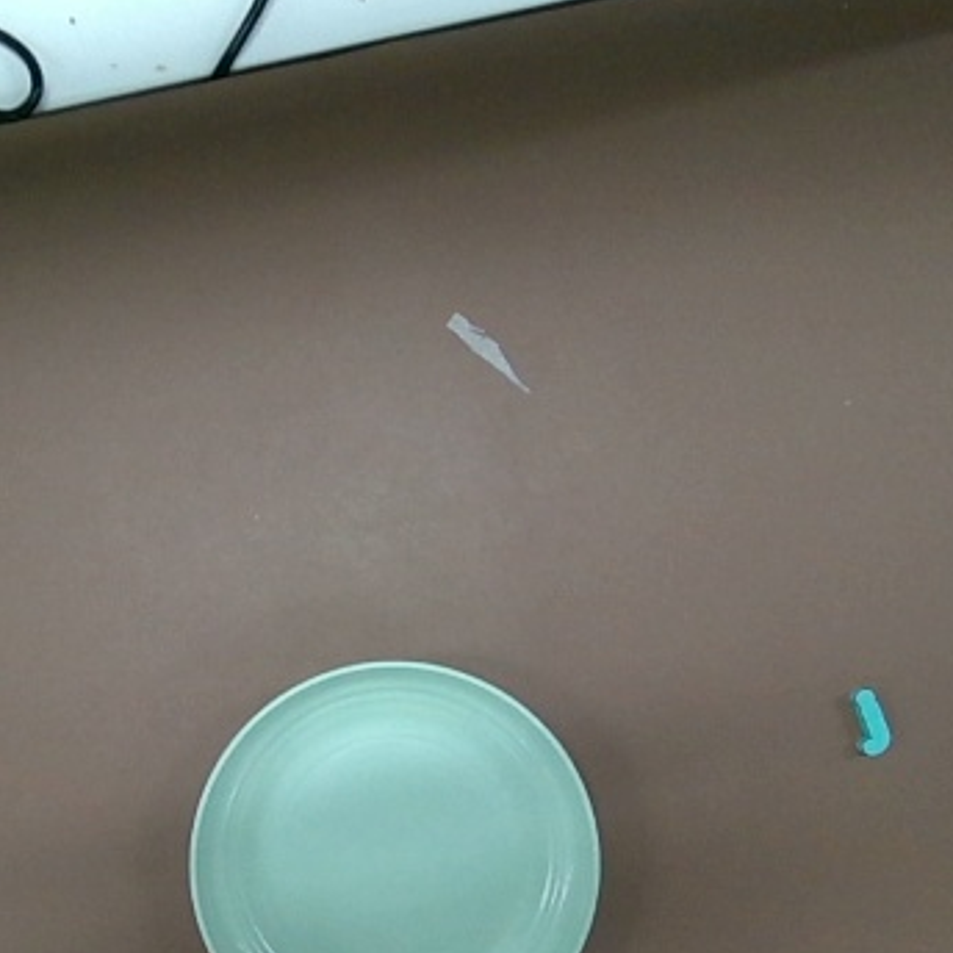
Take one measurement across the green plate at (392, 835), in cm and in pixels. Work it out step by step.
Physical size ~ 19.7 cm
Opposite edges: (192, 865), (597, 865)
Size in pixels = 597 - 192 = 405 px
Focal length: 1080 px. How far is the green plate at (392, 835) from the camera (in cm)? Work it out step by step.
Depth = focal length * physical size / size in pixels = 1080 * 19.7 / 405 = 52.5 cm
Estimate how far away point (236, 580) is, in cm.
54.6
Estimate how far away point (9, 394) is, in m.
0.549
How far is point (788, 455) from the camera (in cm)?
53.9
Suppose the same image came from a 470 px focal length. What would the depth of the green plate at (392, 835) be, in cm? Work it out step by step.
Depth = focal length * physical size / size in pixels = 470 * 19.7 / 405 = 22.9 cm
